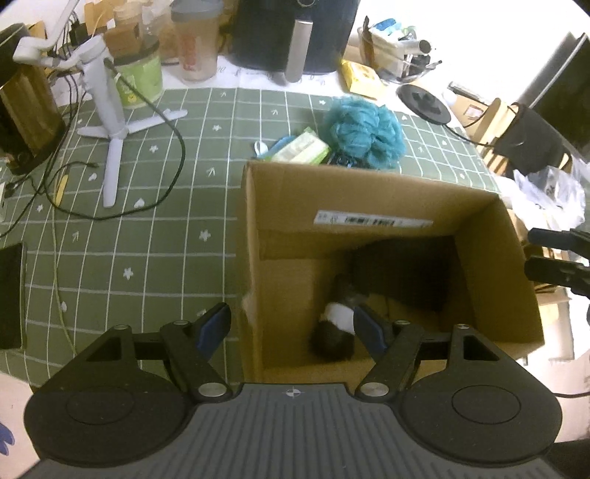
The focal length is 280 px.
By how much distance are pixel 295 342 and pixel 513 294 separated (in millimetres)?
242

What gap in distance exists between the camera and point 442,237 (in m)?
0.290

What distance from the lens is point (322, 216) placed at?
23.5cm

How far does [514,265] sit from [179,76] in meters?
0.634

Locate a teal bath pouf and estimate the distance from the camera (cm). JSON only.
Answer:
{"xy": [364, 133], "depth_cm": 33.1}

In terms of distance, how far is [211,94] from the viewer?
44.1 cm

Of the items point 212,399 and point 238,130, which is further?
point 238,130

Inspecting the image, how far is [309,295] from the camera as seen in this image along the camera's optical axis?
0.315 m

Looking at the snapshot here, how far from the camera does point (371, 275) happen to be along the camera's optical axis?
0.988 ft

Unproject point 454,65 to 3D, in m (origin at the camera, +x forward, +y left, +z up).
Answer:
(0.750, -0.628, 0.699)

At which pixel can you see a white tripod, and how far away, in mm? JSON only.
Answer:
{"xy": [110, 122], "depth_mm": 299}

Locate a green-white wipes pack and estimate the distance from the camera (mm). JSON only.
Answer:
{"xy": [302, 149], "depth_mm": 362}

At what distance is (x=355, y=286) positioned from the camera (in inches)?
11.95

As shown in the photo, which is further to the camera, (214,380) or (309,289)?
(309,289)

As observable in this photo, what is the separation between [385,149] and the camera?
0.349 meters

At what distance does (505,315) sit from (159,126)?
54.6cm

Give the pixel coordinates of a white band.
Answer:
[337,316]

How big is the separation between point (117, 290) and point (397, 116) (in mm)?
603

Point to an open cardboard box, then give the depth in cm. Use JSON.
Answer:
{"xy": [368, 192], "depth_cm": 21.2}

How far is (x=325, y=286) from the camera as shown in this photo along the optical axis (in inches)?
12.71

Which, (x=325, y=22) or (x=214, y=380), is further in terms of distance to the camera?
(x=325, y=22)

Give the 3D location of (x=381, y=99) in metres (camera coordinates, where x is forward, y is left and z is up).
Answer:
(0.537, -0.204, 0.334)
